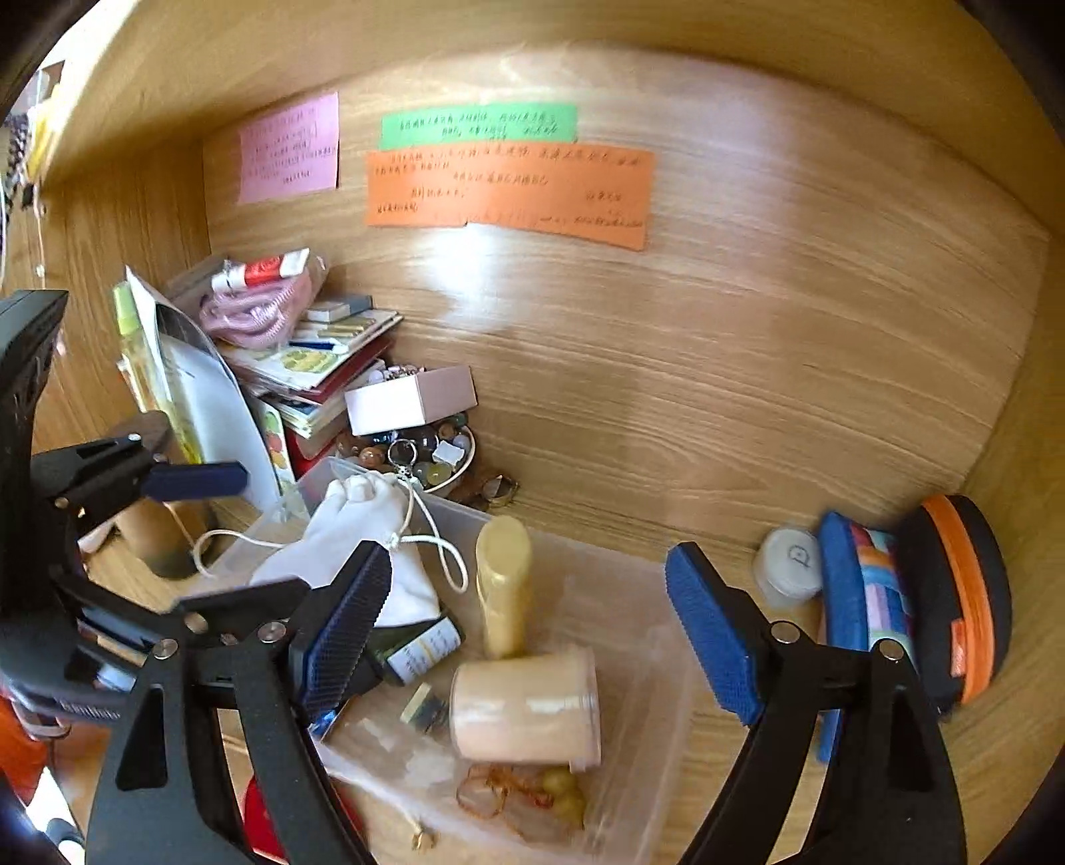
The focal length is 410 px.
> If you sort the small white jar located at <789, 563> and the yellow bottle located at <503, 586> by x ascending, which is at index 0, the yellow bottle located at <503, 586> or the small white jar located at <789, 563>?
the yellow bottle
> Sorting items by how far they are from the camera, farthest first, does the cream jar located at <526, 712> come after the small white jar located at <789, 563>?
yes
